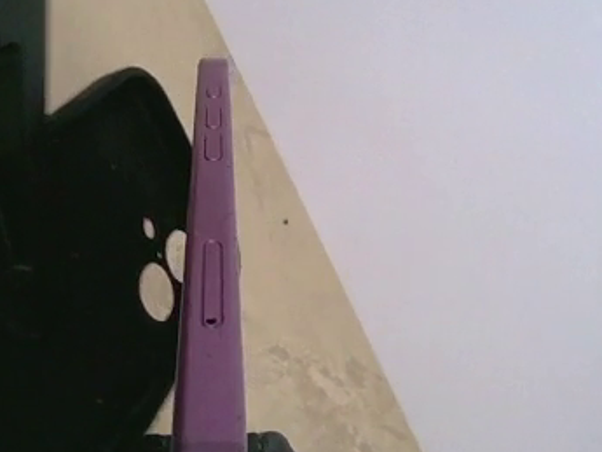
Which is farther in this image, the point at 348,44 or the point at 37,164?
the point at 348,44

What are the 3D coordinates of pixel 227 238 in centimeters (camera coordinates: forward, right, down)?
(11.4, -1.2, 0.2)

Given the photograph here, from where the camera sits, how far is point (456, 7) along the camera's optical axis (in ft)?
1.732

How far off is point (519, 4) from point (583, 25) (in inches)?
1.78

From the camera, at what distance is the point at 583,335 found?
53.6 centimetres

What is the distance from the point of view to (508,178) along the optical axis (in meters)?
0.537

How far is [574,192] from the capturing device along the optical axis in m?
0.518

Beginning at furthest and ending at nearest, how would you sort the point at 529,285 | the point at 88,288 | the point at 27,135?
the point at 529,285, the point at 88,288, the point at 27,135

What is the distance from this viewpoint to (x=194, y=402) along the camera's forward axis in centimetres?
8.3

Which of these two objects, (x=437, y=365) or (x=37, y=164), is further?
(x=437, y=365)

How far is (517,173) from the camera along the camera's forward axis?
53.4 centimetres

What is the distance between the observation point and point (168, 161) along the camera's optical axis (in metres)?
0.191

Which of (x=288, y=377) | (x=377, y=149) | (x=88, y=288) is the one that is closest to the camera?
(x=88, y=288)

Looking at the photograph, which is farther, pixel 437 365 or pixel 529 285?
pixel 437 365

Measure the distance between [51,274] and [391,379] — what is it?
20.11 inches

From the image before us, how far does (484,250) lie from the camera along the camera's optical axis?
55.8 cm

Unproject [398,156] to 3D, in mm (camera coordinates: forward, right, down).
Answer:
(575, 78, -57)

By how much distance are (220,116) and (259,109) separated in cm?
47.8

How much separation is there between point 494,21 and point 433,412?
1.061 ft

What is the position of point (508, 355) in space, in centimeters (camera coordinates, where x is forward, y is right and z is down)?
(56.7, 16.3, 10.3)

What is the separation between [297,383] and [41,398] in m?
0.394

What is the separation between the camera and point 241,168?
57.1 cm

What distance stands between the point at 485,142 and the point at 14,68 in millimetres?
459
